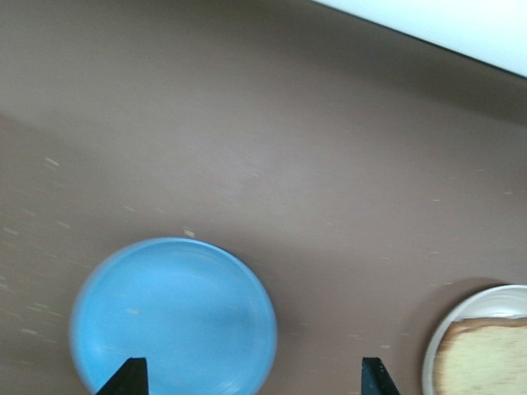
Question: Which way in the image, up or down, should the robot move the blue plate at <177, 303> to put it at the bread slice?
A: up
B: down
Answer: B

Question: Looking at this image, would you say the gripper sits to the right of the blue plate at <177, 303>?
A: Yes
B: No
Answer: A

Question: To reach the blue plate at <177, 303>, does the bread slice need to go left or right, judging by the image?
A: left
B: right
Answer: A

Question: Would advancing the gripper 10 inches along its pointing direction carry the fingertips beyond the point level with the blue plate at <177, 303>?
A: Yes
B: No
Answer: A

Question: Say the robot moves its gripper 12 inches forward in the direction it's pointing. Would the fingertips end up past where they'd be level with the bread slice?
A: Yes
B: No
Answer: A

